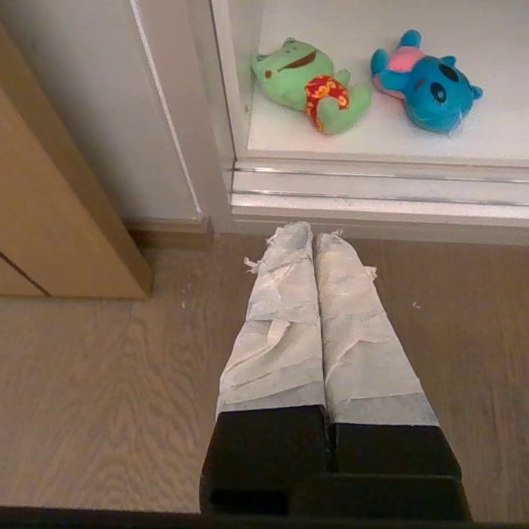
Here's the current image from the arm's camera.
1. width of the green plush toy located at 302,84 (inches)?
4.0 in.
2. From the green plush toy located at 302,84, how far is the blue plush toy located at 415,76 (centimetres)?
16.7 cm.
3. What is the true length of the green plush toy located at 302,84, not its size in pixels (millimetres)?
179 mm.
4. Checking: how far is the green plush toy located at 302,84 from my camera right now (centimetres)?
75.4 cm.
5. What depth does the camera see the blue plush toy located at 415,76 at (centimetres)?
73.8 cm.
